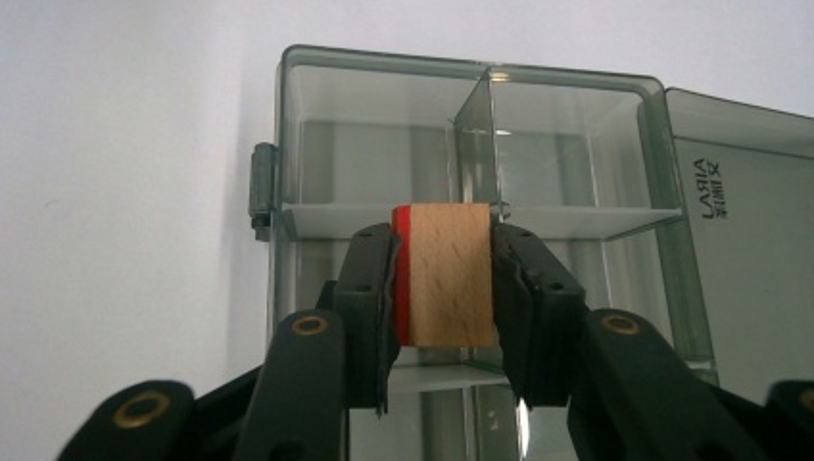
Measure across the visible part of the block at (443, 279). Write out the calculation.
Physical size: about 2.9 cm
Endpoints: (442, 203), (445, 346)
Size in pixels = sqrt((445 - 442)^2 + (346 - 203)^2) = 143 px
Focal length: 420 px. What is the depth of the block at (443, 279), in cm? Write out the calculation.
Depth = focal length * physical size / size in pixels = 420 * 2.9 / 143 = 8.5 cm
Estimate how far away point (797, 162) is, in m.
0.190
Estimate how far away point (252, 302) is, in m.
0.145
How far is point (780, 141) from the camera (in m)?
0.184
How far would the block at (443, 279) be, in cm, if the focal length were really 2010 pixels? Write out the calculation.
Depth = focal length * physical size / size in pixels = 2010 * 2.9 / 143 = 40.8 cm
